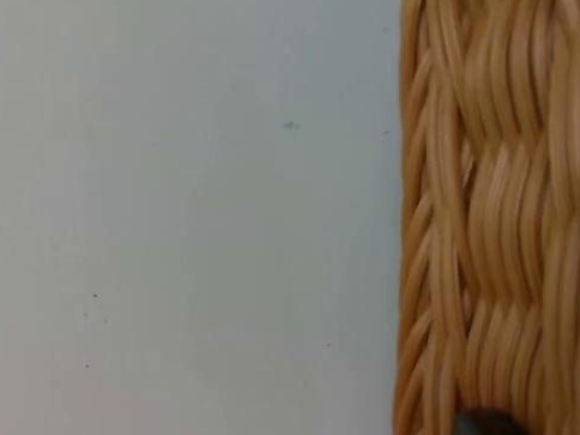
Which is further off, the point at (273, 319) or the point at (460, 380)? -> The point at (273, 319).
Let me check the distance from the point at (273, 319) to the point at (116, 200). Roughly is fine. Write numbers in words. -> Sixty-nine millimetres.
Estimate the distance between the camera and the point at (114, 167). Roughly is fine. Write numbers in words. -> Two hundred thirty-seven millimetres.
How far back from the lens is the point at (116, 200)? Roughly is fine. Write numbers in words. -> Two hundred thirty-six millimetres.
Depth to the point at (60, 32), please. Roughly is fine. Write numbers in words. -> Two hundred thirty-three millimetres.
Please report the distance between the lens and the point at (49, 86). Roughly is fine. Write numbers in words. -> Two hundred twenty-nine millimetres.
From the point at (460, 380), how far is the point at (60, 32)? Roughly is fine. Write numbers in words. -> One hundred sixty-eight millimetres.
